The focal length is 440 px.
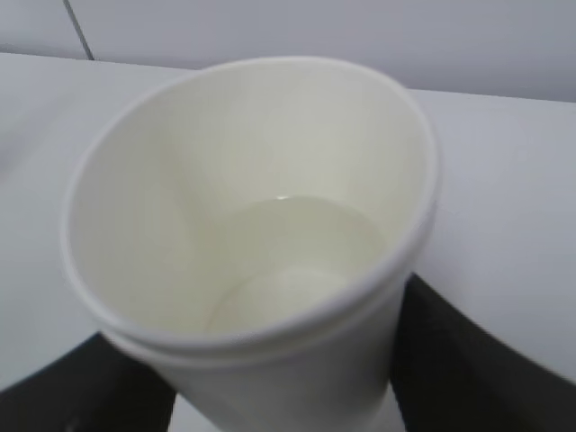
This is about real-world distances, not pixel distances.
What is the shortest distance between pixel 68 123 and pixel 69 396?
0.311 metres

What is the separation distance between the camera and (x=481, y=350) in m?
0.078

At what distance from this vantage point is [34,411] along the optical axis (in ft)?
0.208

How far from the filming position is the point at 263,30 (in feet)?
1.082

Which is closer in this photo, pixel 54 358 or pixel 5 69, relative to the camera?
pixel 54 358

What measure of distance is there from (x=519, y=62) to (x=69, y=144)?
0.987 feet

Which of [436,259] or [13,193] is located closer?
[436,259]

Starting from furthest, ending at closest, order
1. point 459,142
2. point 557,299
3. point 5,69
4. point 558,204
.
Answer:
point 5,69 > point 459,142 > point 558,204 > point 557,299

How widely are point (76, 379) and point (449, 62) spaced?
0.283m

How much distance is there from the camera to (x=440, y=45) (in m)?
0.284

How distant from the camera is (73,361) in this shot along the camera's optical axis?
76 millimetres

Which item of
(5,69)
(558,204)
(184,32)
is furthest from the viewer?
(5,69)

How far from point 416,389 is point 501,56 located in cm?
24.0

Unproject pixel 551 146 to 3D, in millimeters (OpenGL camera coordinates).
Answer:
(137, 28, -234)

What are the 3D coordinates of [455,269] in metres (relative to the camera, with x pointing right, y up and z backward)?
(0.071, -0.030, -0.189)

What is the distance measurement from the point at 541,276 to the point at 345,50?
20.1 centimetres

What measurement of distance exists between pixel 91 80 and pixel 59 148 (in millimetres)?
100

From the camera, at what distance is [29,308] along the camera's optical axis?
0.693ft

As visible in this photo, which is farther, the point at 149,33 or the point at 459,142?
the point at 149,33

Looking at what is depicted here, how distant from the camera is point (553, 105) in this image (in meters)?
0.257

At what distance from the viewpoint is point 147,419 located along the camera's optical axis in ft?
0.292

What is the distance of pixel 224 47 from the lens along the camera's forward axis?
354mm

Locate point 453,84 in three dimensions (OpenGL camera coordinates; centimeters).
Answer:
(10.9, 7.7, -29.7)
